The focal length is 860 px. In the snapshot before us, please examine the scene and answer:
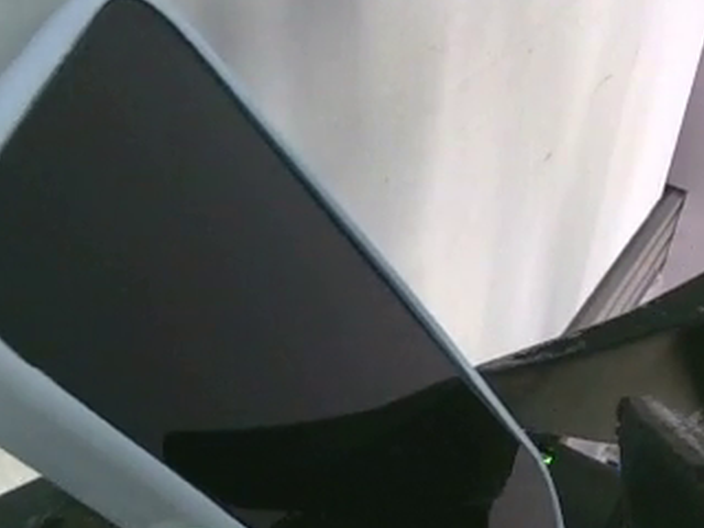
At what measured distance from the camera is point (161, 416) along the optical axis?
3.66 inches

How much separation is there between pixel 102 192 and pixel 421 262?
0.639ft

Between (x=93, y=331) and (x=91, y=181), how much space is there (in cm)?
2.0

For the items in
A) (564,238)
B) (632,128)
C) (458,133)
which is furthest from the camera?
(632,128)

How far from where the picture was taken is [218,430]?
0.330ft

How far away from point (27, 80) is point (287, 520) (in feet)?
0.196

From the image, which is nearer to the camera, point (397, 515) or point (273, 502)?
point (273, 502)

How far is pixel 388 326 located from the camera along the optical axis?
0.156 meters

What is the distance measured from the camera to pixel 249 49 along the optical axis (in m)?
0.175

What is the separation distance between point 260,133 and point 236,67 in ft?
0.126

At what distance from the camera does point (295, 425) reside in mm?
117

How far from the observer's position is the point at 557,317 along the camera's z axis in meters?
0.497

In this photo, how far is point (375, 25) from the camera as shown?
0.688ft

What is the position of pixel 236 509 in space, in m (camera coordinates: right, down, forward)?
(-0.013, 0.028, 0.098)

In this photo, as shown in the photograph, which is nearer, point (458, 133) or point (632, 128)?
point (458, 133)

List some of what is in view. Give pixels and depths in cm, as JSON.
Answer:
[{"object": "cased phone", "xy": [212, 350], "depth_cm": 10.6}]

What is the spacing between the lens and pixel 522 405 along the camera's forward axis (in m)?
0.209

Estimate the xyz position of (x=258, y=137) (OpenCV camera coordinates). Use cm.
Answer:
(-1.5, -2.0, 14.0)
